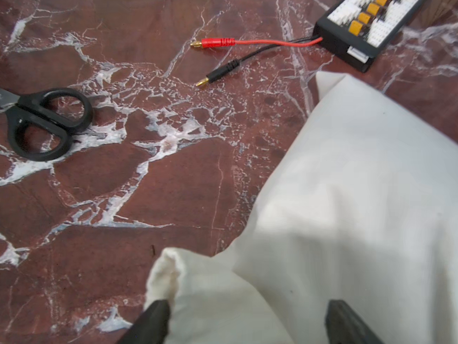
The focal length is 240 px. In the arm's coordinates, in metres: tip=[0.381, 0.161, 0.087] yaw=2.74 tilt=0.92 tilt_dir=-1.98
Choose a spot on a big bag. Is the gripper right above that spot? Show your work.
Big bag: pixel (407, 225)
Spot straight below the gripper: (247, 307)
Gap right in the image ≈ 0.068 m
Gap up in the image ≈ 0.031 m
Image right, in the arm's axes = (cos(yaw), sin(yaw)) = (cos(2.74), sin(2.74)) = (-0.920, 0.391)
Image up, in the arm's axes = (-sin(yaw), cos(yaw)) = (-0.391, -0.920)
Move = gap right × image right + gap up × image up = 0.068 × (-0.920, 0.391) + 0.031 × (-0.391, -0.920) = (-0.075, -0.002) m
New position = tip + move = (0.381, 0.161) + (-0.075, -0.002) = (0.306, 0.159) m
Distance to move = √((-0.075)² + (-0.002)²) = 0.075 m
Lined up (within 0.02 m)? 0.075 ≥ 0.02, so no
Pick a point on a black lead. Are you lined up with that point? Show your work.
Black lead: pixel (223, 71)
Spot straight below the gripper: (247, 307)
Gap right in the image ≈ -0.024 m
Gap up in the image ≈ 0.191 m
Image right, in the arm's axes = (cos(yaw), sin(yaw)) = (cos(2.74), sin(2.74)) = (-0.920, 0.391)
Image up, in the arm's axes = (-sin(yaw), cos(yaw)) = (-0.391, -0.920)
Move = gap right × image right + gap up × image up = -0.024 × (-0.920, 0.391) + 0.191 × (-0.391, -0.920) = (-0.053, -0.185) m
New position = tip + move = (0.381, 0.161) + (-0.053, -0.185) = (0.328, -0.024) m
Distance to move = √((-0.053)² + (-0.185)²) = 0.192 m
Lined up (within 0.02 m)? 0.192 ≥ 0.02, so no
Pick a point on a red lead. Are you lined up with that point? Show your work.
Red lead: pixel (218, 42)
Spot straight below the gripper: (247, 307)
Gap right in the image ≈ -0.031 m
Gap up in the image ≈ 0.227 m
Image right, in the arm's axes = (cos(yaw), sin(yaw)) = (cos(2.74), sin(2.74)) = (-0.920, 0.391)
Image up, in the arm's axes = (-sin(yaw), cos(yaw)) = (-0.391, -0.920)
Move = gap right × image right + gap up × image up = -0.031 × (-0.920, 0.391) + 0.227 × (-0.391, -0.920) = (-0.060, -0.221) m
New position = tip + move = (0.381, 0.161) + (-0.060, -0.221) = (0.321, -0.060) m
Distance to move = √((-0.060)² + (-0.221)²) = 0.229 m
Lined up (within 0.02 m)? 0.229 ≥ 0.02, so no
